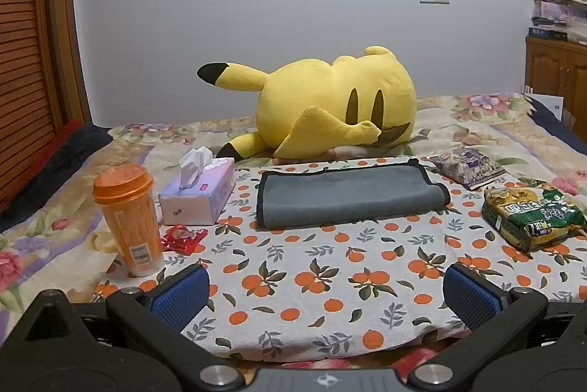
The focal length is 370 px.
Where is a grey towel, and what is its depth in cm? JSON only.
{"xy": [329, 196], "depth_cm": 60.2}
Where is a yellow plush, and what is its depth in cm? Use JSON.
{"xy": [315, 105], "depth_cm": 73.7}
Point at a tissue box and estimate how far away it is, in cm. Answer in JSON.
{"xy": [198, 205], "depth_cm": 54.1}
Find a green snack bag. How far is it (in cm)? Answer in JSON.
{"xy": [530, 216], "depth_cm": 45.8}
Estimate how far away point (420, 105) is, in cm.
115.6
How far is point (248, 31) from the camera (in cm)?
172.8
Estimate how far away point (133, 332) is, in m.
0.072
